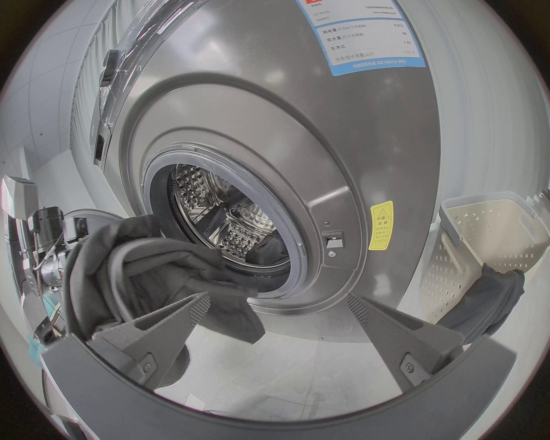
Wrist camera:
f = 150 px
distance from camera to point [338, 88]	2.8 in
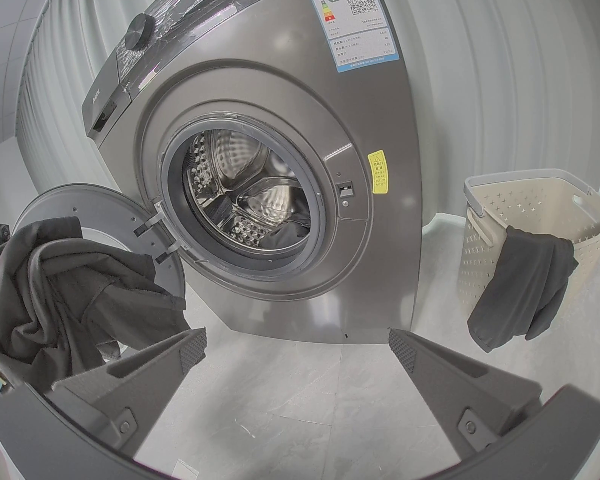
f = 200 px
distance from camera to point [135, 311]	7.8 in
